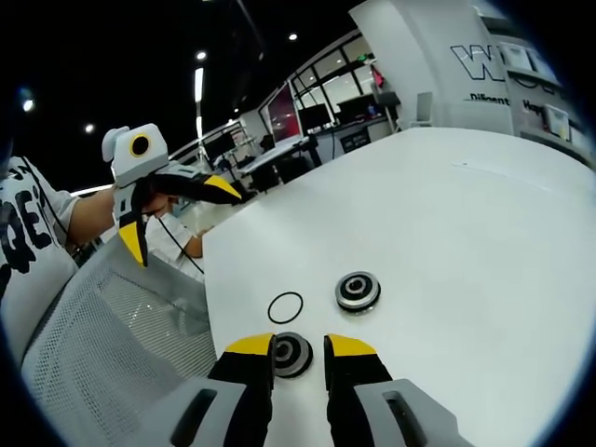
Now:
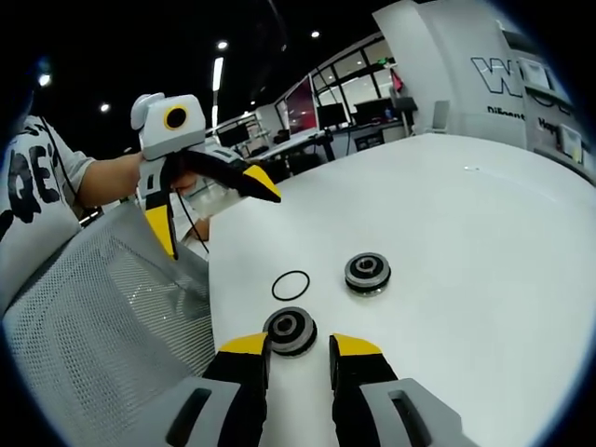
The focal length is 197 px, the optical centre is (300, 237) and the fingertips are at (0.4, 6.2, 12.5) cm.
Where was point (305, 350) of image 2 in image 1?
[302, 372]
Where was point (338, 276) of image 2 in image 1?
[330, 295]
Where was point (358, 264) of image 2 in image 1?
[348, 286]
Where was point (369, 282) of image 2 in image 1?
[360, 303]
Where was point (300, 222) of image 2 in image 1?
[290, 234]
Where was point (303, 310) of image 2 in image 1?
[298, 335]
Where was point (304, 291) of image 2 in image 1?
[299, 313]
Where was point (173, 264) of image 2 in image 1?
[168, 286]
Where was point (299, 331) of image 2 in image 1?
[296, 356]
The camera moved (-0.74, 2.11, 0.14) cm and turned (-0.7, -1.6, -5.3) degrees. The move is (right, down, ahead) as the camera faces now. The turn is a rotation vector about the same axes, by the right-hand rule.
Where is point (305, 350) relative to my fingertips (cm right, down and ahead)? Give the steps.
In image 1: (302, 372)
Lens distortion: too large to triangulate
Estimated depth: about 13.0 cm
Right of the camera: about 0.4 cm
Down from the camera: about 8.4 cm
Offset = (right, down, depth) - fingertips = (0.4, 8.4, 13.0) - (0.4, 6.2, 12.5) = (0.0, 2.2, 0.5) cm
Would the fingertips close on that exact spot? no
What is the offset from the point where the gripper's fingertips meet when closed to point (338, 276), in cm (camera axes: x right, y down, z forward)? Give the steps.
In image 1: (330, 295)
Lens distortion: too large to triangulate
Estimated depth: about 19.8 cm
Right of the camera: about 4.0 cm
Down from the camera: about 3.9 cm
Offset = (right, down, depth) - fingertips = (4.0, 3.9, 19.8) - (0.4, 6.2, 12.5) = (3.6, -2.3, 7.3) cm
Would the fingertips close on that exact spot? no
